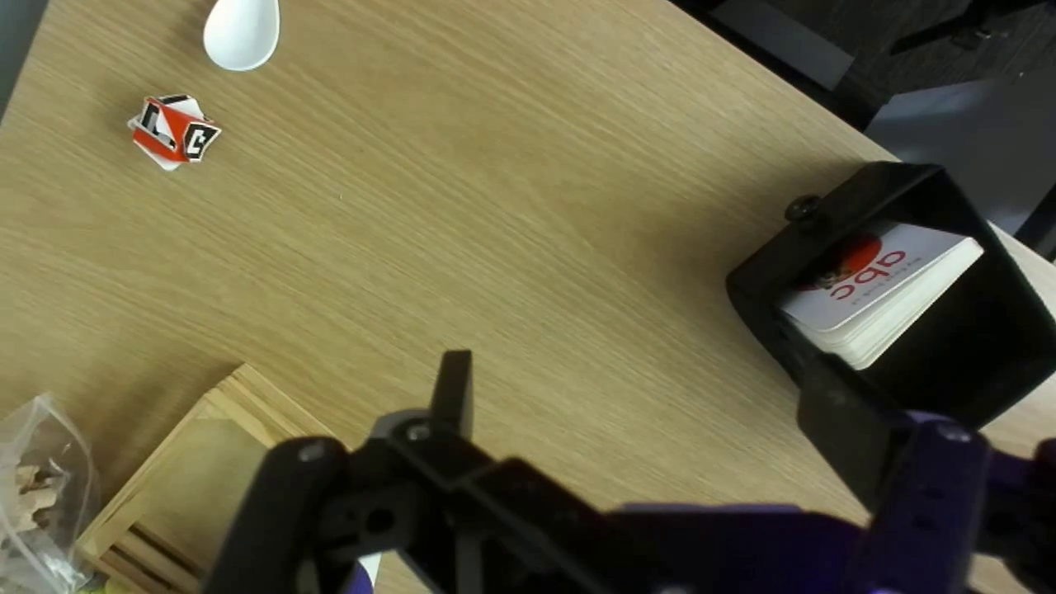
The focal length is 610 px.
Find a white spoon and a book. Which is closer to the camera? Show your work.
White spoon: pixel (240, 35), depth ≈ 39.2 cm
Book: pixel (885, 273), depth ≈ 34.9 cm
Depths: 34.9 < 39.2
Answer: book
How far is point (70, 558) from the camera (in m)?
0.43
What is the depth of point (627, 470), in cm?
47.6
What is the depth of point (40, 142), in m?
0.41
